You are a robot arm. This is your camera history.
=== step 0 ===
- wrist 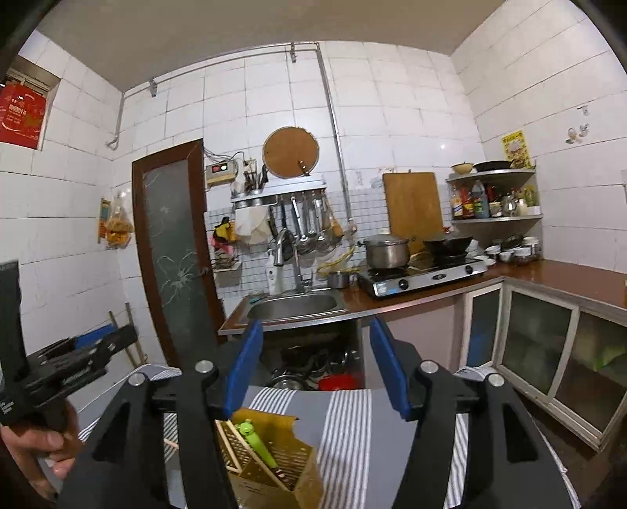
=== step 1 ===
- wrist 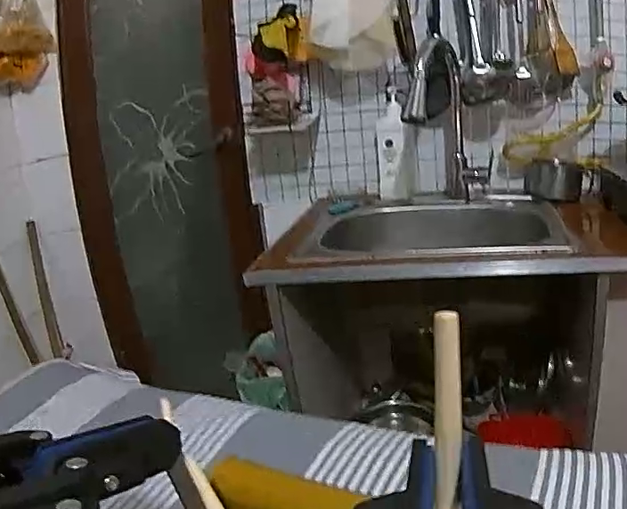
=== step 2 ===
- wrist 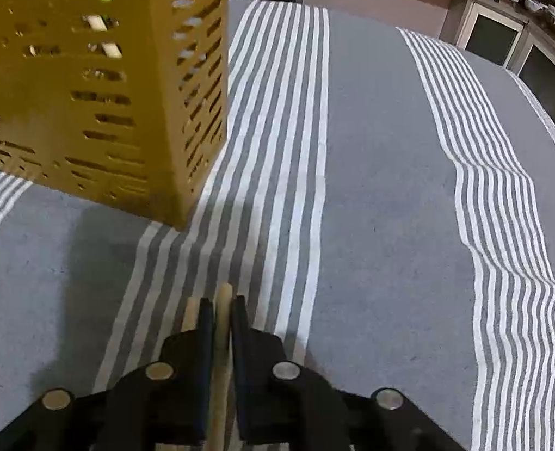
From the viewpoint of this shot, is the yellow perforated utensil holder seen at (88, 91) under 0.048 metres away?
no
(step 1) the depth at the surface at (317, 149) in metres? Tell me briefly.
Roughly 1.47 metres.
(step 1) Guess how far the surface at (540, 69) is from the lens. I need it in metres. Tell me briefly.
Roughly 1.20 metres from the viewpoint.
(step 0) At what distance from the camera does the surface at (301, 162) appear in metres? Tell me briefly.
Looks like 1.48 metres.
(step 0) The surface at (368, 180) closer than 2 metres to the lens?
yes
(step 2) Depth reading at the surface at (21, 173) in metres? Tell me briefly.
I'd estimate 0.17 metres.
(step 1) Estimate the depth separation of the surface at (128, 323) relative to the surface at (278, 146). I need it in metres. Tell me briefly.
Close to 0.32 metres.
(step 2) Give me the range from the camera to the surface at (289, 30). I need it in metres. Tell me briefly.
The camera is 0.30 metres from the surface at (289, 30).
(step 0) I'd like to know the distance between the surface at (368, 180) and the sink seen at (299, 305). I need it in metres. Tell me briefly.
Just about 0.94 metres.
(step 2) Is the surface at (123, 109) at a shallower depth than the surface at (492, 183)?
yes
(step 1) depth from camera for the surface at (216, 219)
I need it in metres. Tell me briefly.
1.62 metres from the camera.
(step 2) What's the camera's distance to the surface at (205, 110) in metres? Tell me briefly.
About 0.15 metres.
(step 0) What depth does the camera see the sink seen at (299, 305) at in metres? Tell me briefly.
That's 1.23 metres.
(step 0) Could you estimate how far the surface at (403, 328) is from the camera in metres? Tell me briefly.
That's 1.10 metres.
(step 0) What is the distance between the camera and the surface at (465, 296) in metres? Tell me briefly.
I'd estimate 1.05 metres.
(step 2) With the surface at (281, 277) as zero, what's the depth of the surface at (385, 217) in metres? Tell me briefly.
0.03 metres more distance.
